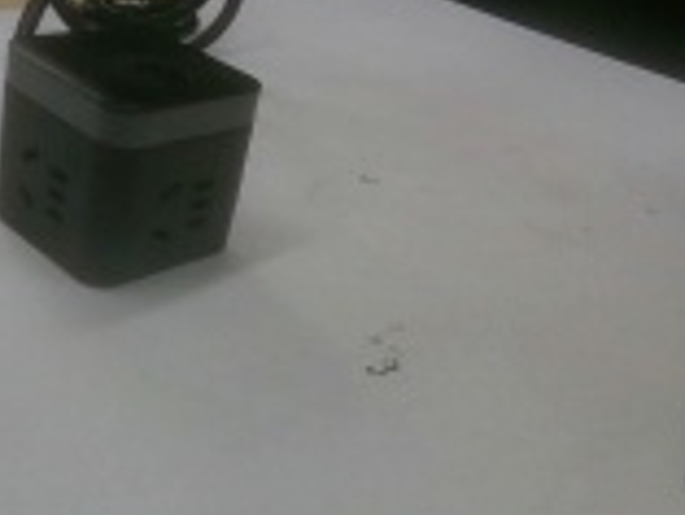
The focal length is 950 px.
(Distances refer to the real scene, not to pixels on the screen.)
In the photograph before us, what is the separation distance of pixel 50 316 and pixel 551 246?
199 millimetres

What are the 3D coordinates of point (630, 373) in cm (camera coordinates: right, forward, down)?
(8.4, 30.7, 3.5)

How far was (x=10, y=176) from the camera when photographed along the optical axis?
27.7cm

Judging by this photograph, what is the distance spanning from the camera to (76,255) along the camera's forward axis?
0.265 meters

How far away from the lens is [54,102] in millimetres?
255

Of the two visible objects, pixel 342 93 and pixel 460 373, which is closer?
pixel 460 373

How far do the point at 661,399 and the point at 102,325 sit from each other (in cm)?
16.5

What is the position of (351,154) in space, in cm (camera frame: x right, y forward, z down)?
(0.2, 40.6, -4.3)

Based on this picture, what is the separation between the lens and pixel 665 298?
360 mm

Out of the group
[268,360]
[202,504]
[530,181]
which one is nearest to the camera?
[202,504]

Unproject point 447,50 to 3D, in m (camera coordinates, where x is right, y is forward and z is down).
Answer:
(0.058, 0.584, -0.123)

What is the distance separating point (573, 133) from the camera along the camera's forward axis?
0.501 metres

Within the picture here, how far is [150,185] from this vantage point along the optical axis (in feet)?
0.856

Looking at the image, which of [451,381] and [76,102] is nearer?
[76,102]

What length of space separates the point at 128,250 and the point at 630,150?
0.308 m

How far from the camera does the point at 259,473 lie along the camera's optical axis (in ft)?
0.726

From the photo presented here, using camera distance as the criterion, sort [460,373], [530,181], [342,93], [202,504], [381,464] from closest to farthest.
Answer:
[202,504] < [381,464] < [460,373] < [530,181] < [342,93]

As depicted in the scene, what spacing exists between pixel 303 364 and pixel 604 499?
8.2cm

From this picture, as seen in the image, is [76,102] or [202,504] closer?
[202,504]

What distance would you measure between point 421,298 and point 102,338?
0.361ft

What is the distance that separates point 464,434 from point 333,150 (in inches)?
6.94

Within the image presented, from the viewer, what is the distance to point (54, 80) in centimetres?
25.4

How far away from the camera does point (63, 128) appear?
0.255 m
